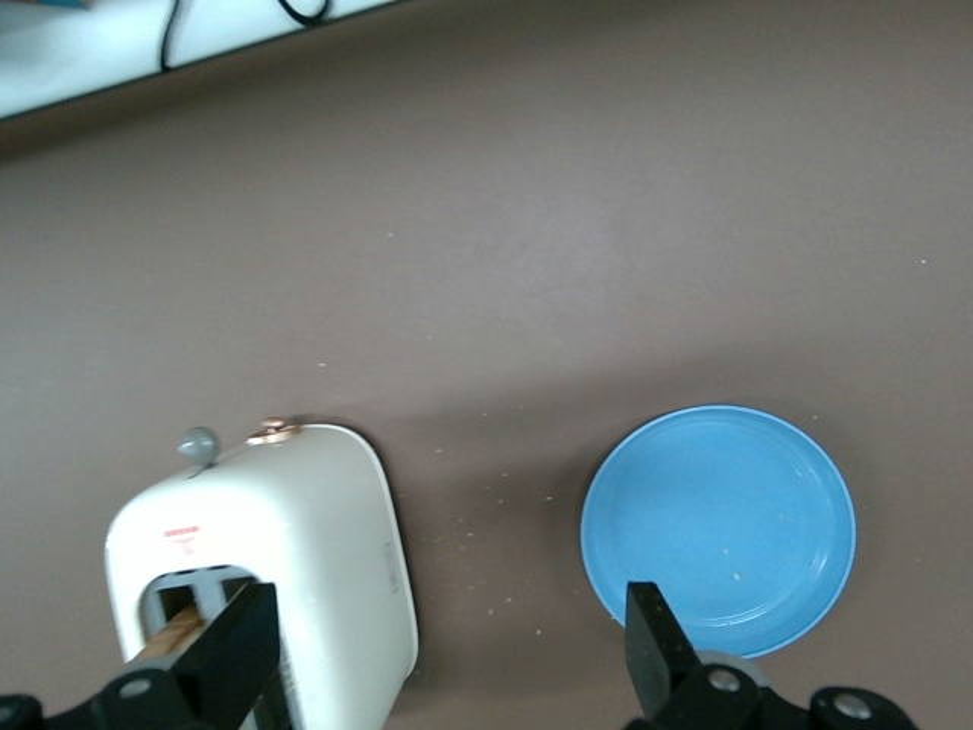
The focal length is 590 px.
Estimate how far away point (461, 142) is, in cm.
45.7
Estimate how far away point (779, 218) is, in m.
0.433
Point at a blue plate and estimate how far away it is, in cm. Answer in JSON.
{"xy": [719, 526], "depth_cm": 45.3}
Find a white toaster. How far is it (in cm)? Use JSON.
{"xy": [306, 533], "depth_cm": 34.9}
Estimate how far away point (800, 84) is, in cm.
42.2
